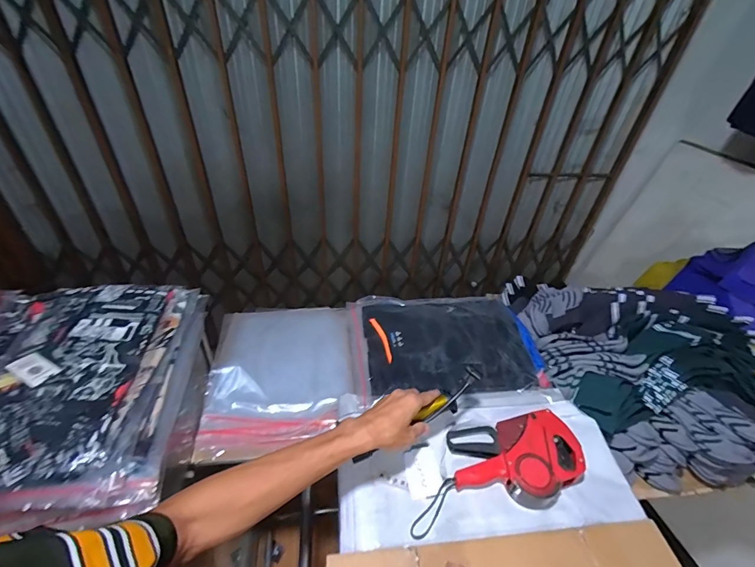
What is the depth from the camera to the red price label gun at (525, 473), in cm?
60.7
